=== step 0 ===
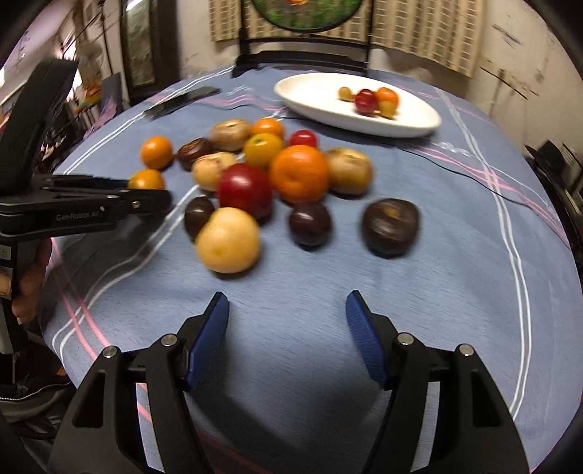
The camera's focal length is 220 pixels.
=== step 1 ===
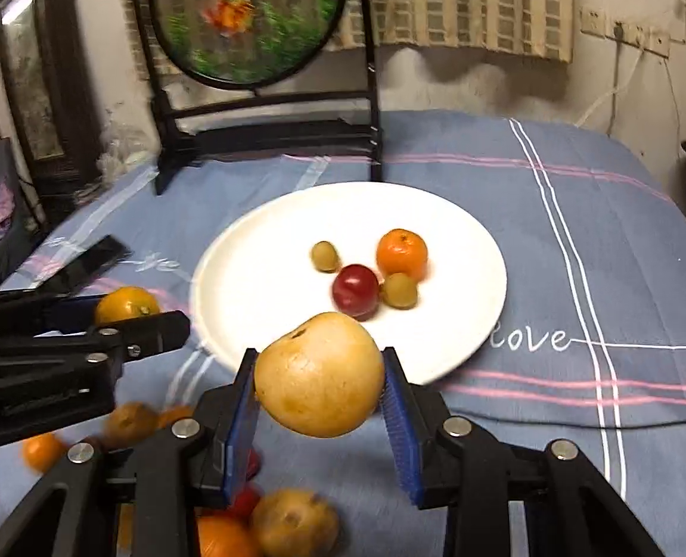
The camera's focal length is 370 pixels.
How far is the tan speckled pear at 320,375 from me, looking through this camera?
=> Somewhere near 9.7 centimetres.
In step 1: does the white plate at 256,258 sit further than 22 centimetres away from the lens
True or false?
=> true
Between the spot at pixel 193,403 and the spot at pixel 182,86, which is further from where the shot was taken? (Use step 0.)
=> It's the spot at pixel 182,86.
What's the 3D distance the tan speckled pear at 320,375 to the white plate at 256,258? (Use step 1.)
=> I get 26.5 centimetres.
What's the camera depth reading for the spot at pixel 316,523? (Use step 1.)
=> The depth is 15.6 centimetres.
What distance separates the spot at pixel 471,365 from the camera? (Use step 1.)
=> Depth: 24.5 centimetres.
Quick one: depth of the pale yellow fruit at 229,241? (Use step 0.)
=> Around 11.7 centimetres.
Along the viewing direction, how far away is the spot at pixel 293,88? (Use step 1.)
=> 107.0 centimetres, roughly.
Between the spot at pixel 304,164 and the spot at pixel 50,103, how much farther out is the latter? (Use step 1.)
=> The gap is 53.3 centimetres.
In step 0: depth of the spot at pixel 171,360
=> Roughly 6.3 centimetres from the viewpoint.
